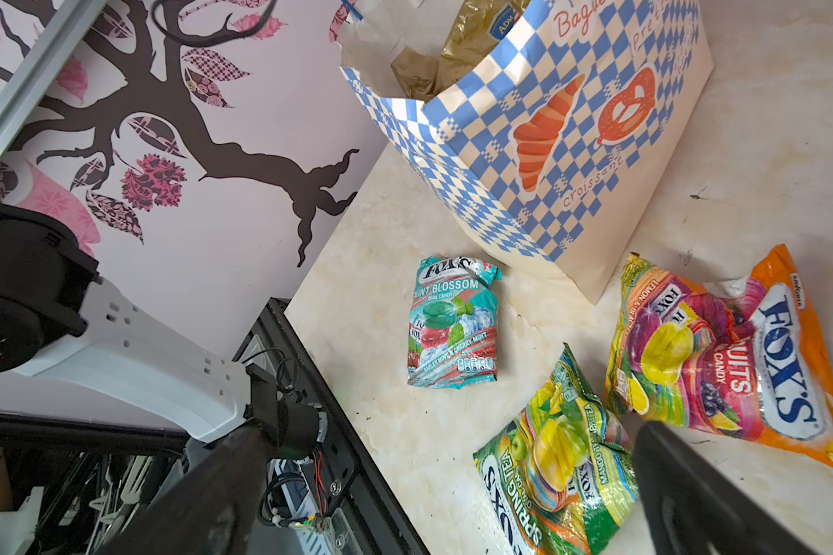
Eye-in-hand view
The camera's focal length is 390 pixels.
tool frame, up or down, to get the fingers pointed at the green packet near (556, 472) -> down
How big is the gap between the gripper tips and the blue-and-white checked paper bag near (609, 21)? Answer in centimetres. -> 23 cm
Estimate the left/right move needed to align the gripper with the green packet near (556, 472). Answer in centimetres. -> right 9 cm
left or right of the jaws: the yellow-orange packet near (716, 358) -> right
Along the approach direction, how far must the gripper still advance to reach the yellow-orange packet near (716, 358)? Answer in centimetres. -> 13 cm
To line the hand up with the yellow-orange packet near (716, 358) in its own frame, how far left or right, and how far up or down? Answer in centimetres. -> right 19 cm, down 11 cm
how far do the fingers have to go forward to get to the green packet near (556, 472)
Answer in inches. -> 5 in
